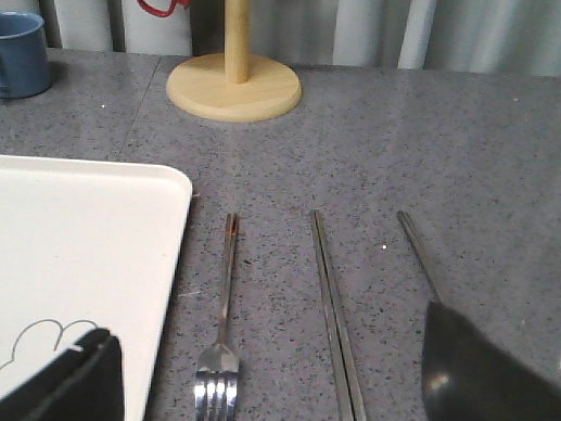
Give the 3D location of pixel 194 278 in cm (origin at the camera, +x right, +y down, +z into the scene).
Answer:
(-6.0, 4.7, 37.0)

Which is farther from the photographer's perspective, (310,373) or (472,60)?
(472,60)

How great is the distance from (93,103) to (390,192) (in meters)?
0.314

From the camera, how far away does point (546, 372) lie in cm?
33.1

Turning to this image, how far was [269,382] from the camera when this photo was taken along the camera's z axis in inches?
12.22

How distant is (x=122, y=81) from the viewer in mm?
594

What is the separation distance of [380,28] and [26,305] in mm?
508

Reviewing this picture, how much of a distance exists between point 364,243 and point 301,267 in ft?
0.189

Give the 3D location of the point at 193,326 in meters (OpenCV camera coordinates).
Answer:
(-0.055, 0.073, 0.338)

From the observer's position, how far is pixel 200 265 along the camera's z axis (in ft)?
1.247

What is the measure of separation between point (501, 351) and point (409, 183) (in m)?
0.390

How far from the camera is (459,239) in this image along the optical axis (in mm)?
423

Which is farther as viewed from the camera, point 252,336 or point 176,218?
point 176,218

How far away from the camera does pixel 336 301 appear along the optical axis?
1.173 ft

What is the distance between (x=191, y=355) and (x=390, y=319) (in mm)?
131

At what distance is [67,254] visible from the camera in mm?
376

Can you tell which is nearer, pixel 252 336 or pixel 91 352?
pixel 91 352

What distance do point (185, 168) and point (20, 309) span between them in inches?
7.35

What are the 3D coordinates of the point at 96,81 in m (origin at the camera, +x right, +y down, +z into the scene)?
(-0.203, -0.141, 0.587)

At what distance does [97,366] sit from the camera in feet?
0.324

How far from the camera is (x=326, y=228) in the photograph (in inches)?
16.62

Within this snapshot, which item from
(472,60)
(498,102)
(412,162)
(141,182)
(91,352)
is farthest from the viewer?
(472,60)

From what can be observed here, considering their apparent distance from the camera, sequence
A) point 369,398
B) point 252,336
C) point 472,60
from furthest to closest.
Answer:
point 472,60 → point 252,336 → point 369,398
